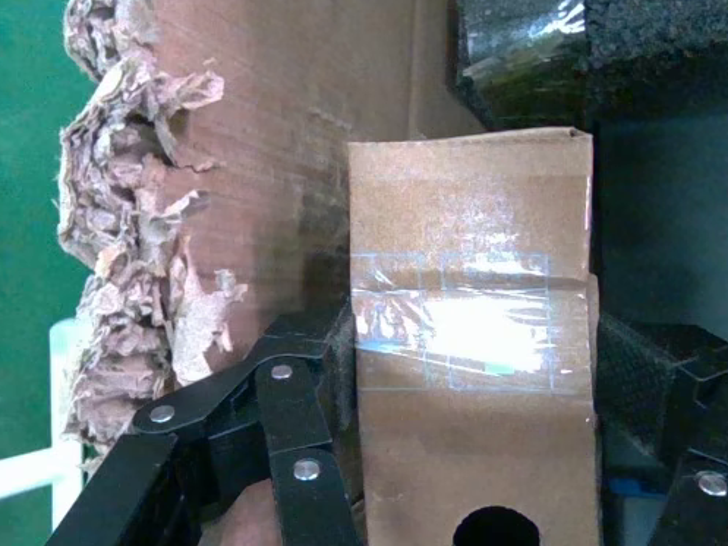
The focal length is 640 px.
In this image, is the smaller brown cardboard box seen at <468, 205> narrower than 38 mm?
No
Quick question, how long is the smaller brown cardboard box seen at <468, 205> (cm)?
I'd guess 8.2 cm.
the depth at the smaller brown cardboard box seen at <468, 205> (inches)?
Looks like 5.5 in.
